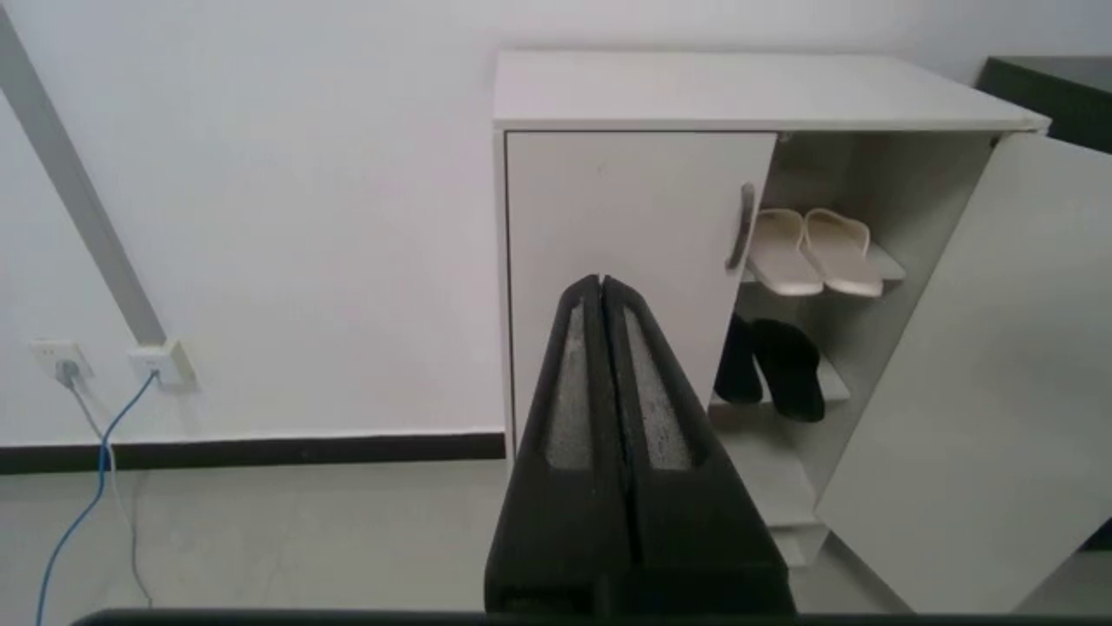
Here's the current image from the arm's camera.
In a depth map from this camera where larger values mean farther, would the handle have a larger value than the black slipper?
No.

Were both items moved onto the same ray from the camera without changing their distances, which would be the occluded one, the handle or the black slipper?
The black slipper.

